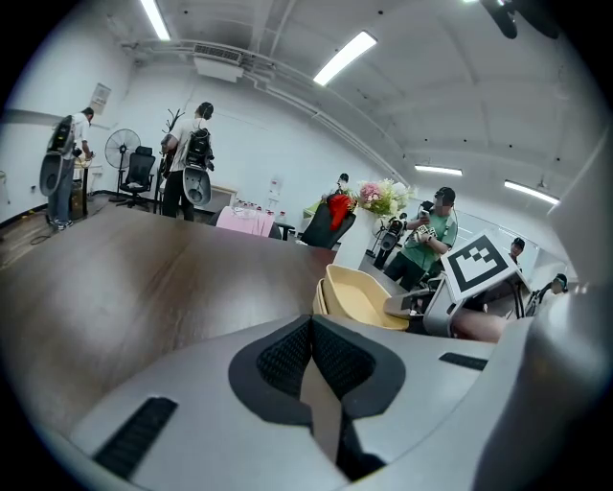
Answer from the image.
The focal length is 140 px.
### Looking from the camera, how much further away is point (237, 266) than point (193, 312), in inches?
about 6.1 inches

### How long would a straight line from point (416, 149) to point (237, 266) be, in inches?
about 197.6 inches

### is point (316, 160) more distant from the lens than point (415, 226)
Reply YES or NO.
YES

